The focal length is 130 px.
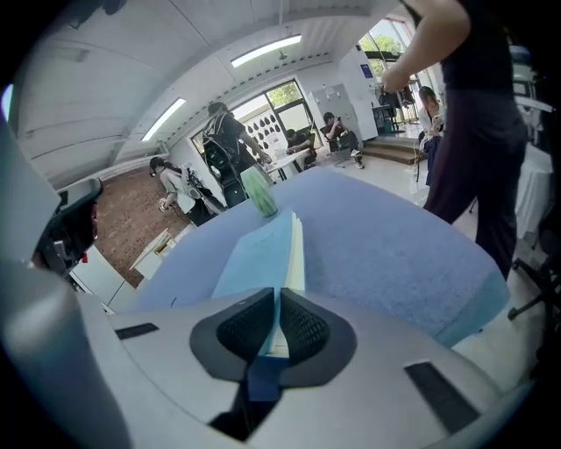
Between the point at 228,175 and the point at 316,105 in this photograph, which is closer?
the point at 228,175

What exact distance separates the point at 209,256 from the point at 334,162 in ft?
11.64

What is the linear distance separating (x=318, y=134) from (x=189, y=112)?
3624 millimetres

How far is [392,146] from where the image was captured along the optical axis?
6.502 feet

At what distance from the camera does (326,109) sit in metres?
2.45

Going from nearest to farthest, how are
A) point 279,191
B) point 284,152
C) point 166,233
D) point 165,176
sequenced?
point 279,191 → point 165,176 → point 166,233 → point 284,152

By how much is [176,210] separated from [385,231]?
4.44m

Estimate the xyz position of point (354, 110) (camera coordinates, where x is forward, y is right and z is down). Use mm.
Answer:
(2417, 1912, -2806)

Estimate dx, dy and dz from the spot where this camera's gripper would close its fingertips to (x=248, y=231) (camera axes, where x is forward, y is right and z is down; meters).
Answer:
(0.235, -0.070, -0.031)

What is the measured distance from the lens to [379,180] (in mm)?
1697

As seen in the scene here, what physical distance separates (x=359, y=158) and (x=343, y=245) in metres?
2.71

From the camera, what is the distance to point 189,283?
0.27 m

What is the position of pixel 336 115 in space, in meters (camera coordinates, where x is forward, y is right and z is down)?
(2.517, 1.408, -2.591)

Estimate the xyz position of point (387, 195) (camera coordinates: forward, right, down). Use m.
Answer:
(0.199, 0.199, -0.050)

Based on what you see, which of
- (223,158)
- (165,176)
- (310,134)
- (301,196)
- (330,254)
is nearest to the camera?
(330,254)

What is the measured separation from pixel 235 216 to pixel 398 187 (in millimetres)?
2051

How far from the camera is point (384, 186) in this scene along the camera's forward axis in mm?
1548

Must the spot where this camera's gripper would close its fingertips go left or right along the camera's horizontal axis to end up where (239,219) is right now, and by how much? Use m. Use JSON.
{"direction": "left", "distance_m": 0.124}

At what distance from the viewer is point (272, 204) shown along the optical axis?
0.32 m

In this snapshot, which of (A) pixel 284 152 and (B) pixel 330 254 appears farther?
(A) pixel 284 152

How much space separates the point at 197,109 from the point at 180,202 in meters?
3.02

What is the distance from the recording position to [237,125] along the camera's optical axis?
3.350 ft

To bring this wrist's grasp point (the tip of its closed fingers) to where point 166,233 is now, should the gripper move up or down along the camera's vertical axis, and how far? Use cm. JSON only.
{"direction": "down", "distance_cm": 18.6}

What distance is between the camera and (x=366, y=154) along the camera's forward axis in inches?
100.69

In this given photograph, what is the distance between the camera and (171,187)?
134.8 centimetres

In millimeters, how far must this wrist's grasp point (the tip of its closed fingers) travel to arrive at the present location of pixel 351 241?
128

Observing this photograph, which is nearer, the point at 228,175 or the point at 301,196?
the point at 301,196
